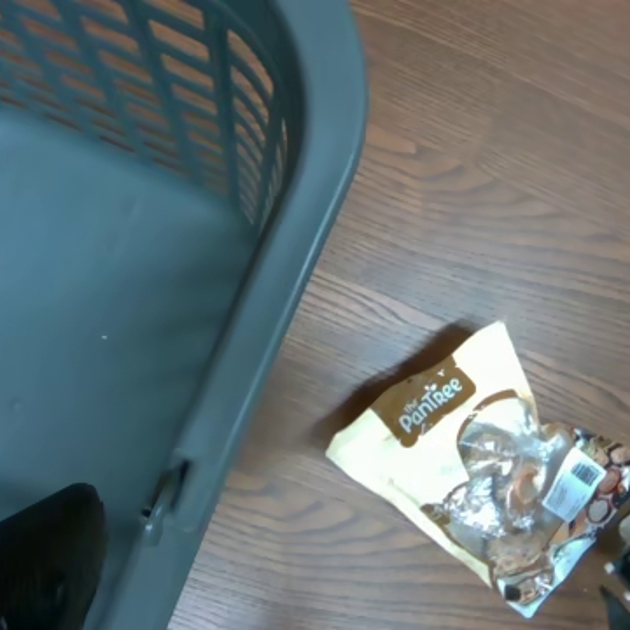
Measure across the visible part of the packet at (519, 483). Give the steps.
True span ~ 19.5 cm
Edges: (405, 381), (589, 546)
Apparent span = sqrt((589 - 405)**2 + (546 - 381)**2) = 247 px
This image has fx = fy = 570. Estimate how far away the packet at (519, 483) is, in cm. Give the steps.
Distance = focal length * true span / apparent span = 570 * 19.5 / 247 = 45.0 cm
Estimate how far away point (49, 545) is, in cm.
8.1
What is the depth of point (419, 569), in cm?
43.2
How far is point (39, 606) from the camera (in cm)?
8.2
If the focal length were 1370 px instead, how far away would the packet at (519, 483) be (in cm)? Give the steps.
Distance = focal length * true span / apparent span = 1370 * 19.5 / 247 = 108.2 cm
